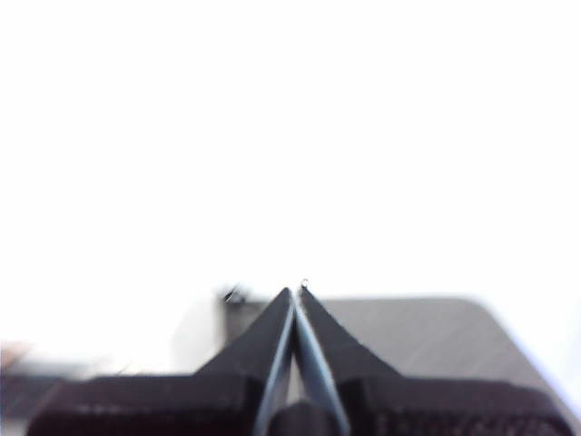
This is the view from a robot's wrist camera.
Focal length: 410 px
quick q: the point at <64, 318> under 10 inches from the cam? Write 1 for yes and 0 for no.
0

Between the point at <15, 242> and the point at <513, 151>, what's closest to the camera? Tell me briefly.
The point at <15, 242>, it seems.

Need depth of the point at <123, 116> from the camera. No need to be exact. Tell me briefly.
That's 29 inches.

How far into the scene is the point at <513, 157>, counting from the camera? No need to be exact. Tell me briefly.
29 inches from the camera.

